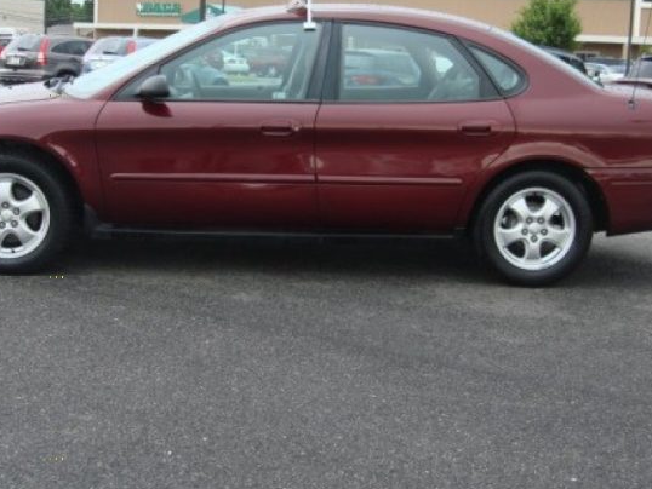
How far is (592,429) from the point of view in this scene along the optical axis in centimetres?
385

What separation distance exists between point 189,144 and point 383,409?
2.25 m

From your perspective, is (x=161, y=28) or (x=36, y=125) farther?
(x=161, y=28)

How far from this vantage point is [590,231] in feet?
19.2

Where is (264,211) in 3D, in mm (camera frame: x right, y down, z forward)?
(-336, -183, 5688)

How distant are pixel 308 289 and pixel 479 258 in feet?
3.31

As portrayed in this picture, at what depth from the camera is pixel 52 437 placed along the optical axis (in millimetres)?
3528

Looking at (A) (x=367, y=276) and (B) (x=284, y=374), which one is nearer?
(B) (x=284, y=374)

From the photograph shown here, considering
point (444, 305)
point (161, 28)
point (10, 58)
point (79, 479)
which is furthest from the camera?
point (161, 28)

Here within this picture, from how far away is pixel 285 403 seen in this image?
13.0 ft

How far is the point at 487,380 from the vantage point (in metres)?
4.31

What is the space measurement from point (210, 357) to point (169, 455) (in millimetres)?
1015

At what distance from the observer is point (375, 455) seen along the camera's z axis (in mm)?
3527

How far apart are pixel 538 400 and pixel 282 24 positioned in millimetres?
2717

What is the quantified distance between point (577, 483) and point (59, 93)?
3797 mm

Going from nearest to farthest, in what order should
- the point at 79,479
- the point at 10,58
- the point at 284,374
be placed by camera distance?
the point at 79,479 → the point at 284,374 → the point at 10,58

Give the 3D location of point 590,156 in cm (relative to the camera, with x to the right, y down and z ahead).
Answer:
(146, -49, 578)

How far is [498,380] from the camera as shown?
14.2 ft

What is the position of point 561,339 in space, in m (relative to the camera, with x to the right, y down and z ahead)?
(1.11, 0.45, 4.96)

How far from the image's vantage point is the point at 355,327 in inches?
196

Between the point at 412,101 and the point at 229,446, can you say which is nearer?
the point at 229,446

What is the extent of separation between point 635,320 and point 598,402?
1368 mm

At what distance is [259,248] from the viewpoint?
21.6ft
